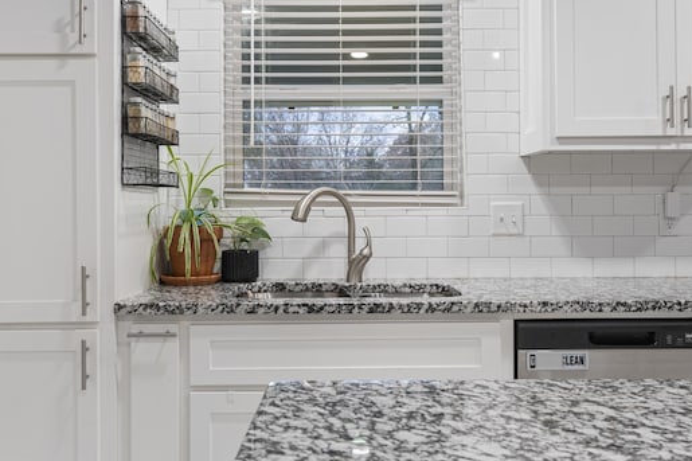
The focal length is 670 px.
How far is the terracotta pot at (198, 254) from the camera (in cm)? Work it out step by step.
Endpoints: (166, 251), (217, 251)
True size ≈ 18.7 cm
Apparent size = 217 - 166 = 51 px
Distance = focal length * true size / apparent size = 670 * 18.7 / 51 = 245.7 cm
